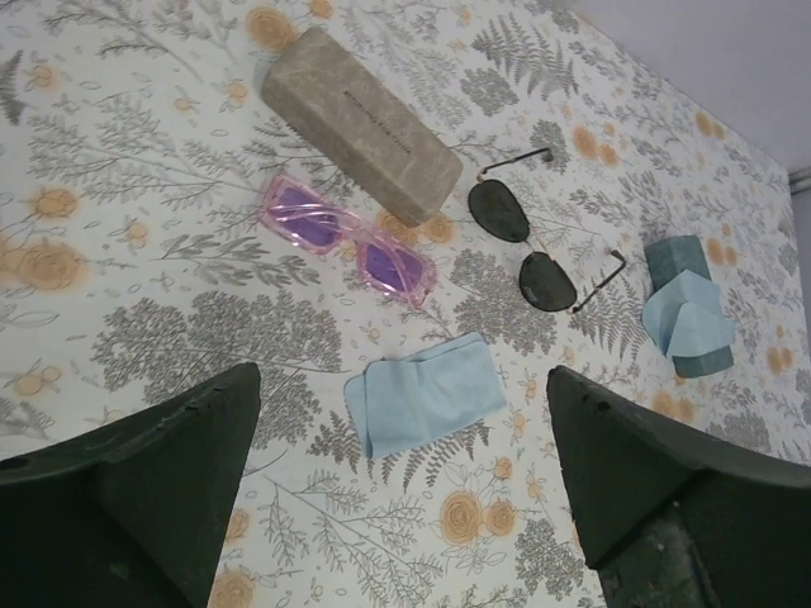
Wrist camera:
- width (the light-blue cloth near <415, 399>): 2.6 in
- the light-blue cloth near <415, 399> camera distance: 14.9 in
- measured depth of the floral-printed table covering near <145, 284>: 12.0 in
